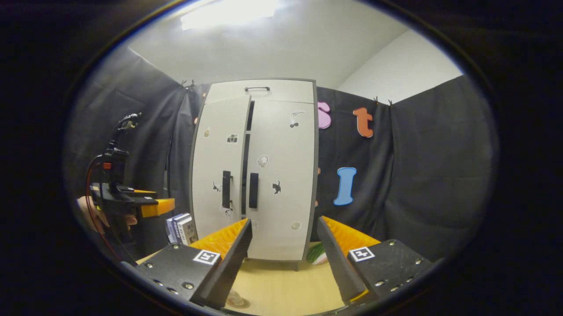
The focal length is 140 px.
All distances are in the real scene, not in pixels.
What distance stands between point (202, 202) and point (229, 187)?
16.5 cm

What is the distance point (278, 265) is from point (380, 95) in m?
1.994

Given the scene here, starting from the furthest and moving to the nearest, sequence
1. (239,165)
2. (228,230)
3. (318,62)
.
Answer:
(318,62), (239,165), (228,230)

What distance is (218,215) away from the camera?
0.485 meters

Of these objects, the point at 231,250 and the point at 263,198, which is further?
the point at 263,198

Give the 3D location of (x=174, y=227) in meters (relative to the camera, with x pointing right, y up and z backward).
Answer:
(-0.559, -0.388, -0.494)

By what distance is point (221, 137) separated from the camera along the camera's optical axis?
521 mm

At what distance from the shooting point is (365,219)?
0.899 meters

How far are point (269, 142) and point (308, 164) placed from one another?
180 millimetres

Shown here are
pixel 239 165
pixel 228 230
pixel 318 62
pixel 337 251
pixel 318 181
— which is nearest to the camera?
pixel 337 251

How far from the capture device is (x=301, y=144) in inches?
21.14

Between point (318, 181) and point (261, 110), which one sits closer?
point (261, 110)

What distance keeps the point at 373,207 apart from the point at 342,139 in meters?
0.673

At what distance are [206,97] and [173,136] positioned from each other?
20.62 inches

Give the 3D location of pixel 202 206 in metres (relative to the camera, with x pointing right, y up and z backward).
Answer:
(-0.331, -0.216, -0.493)

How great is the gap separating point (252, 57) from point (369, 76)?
171.5 centimetres

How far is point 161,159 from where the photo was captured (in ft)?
2.490

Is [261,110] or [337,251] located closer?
[337,251]

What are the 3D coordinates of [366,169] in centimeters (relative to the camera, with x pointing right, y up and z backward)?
(63.8, -6.8, -93.8)

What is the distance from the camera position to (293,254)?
1.596 ft

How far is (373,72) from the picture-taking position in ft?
4.094

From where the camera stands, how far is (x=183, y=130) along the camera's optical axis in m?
0.840

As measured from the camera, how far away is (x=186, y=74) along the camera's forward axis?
1.544 meters
